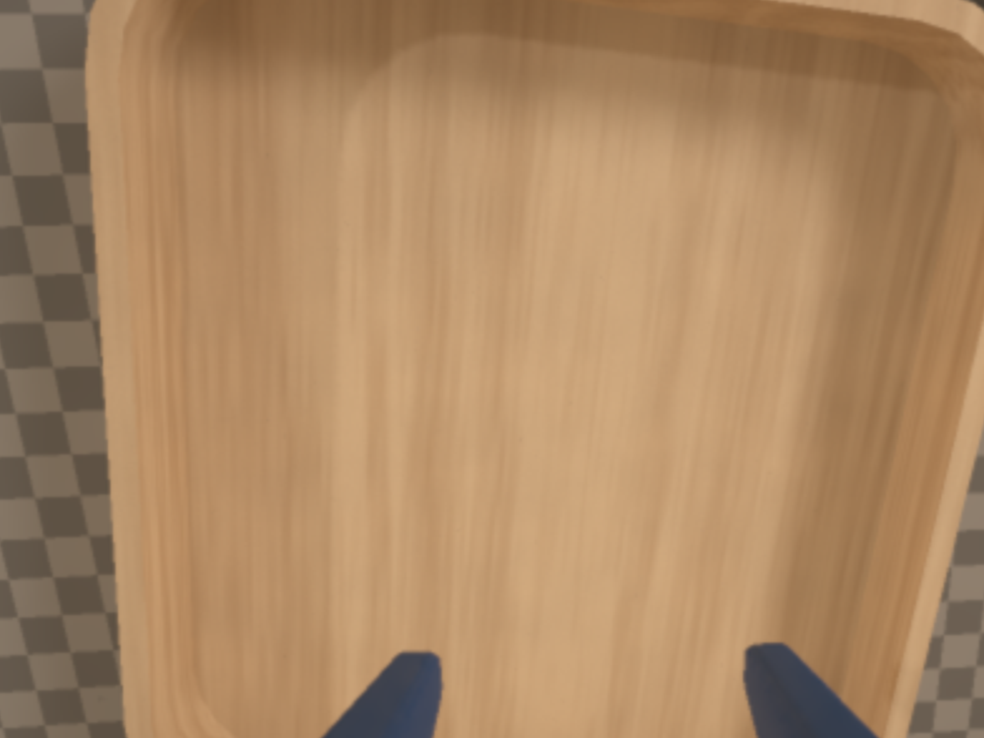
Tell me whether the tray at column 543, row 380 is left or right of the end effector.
left
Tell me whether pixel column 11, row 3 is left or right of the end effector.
left
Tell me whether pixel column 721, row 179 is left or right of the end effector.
right
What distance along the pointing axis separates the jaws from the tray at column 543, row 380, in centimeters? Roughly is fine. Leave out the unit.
10
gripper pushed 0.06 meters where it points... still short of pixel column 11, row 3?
Yes.
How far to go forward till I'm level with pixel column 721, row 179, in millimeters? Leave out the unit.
107
